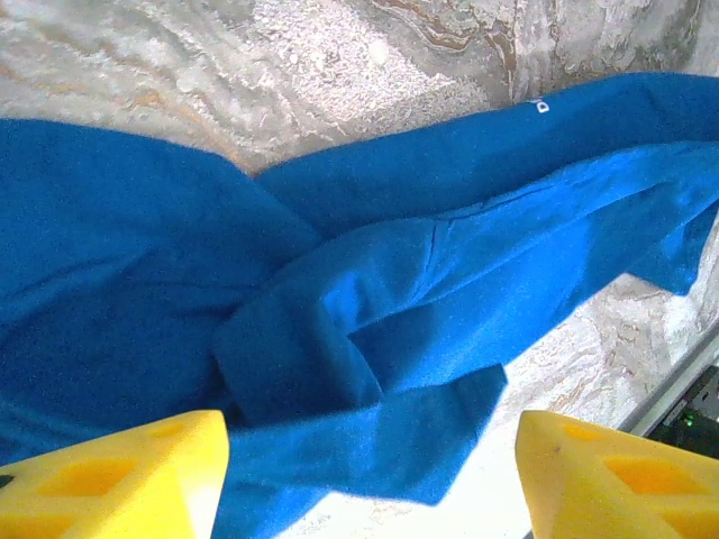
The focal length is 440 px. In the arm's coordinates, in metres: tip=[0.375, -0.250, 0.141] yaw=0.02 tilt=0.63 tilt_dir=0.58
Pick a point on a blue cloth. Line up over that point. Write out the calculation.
Blue cloth: pixel (343, 298)
Where the gripper would land: (251, 339)
Gap right in the image ≈ 0.031 m
Gap up in the image ≈ 0.015 m
Image right, in the arm's axes = (cos(yaw), sin(yaw)) = (cos(0.02), sin(0.02)) = (1.000, 0.020)
Image up, in the arm's axes = (-sin(yaw), cos(yaw)) = (-0.020, 1.000)
Move = gap right × image right + gap up × image up = 0.031 × (1.000, 0.020) + 0.015 × (-0.020, 1.000) = (0.031, 0.016) m
New position = tip + move = (0.375, -0.250) + (0.031, 0.016) = (0.406, -0.234) m
Length of the move = √(0.031² + 0.016²) = 0.035 m
Already lined up (within 0.02 m)? 0.035 ≥ 0.02, so no
